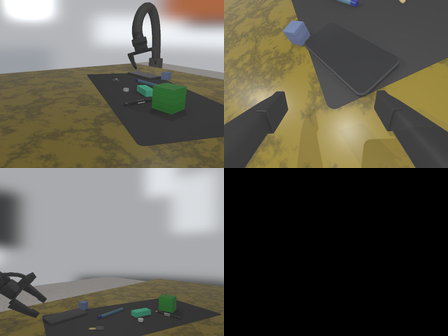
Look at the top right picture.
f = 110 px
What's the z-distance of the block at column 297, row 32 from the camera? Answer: 18cm
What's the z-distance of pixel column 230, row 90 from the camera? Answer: 20cm
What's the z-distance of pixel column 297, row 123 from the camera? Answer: 14cm
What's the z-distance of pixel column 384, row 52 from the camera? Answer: 14cm
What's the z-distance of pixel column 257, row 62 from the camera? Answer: 22cm
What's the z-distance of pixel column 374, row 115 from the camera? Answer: 12cm
